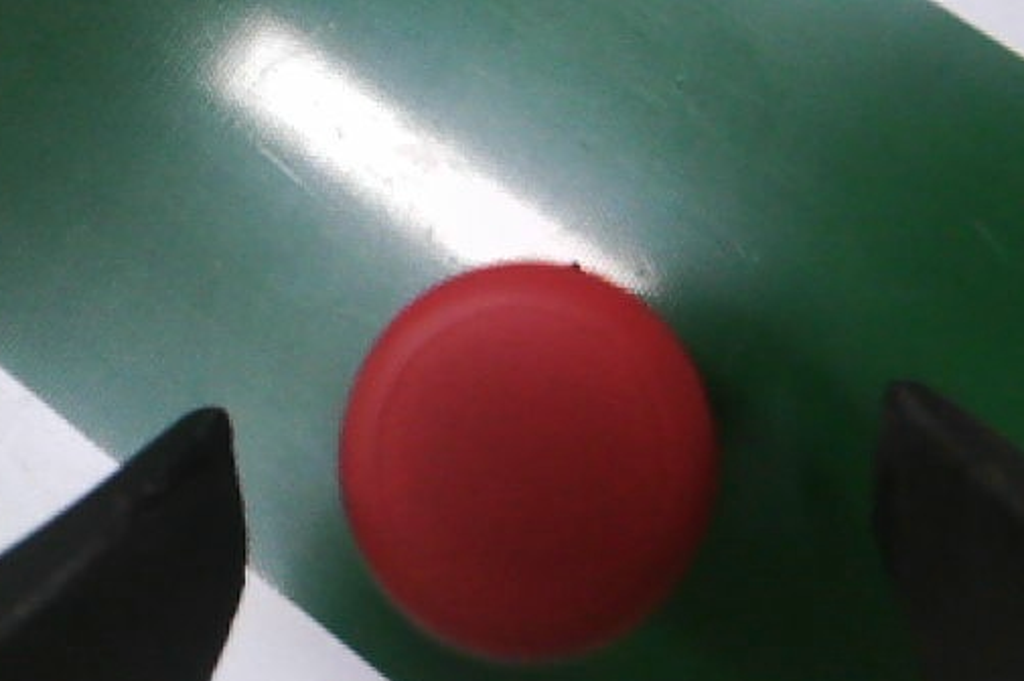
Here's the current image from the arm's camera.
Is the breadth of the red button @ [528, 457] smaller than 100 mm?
yes

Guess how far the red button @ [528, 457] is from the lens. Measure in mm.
112

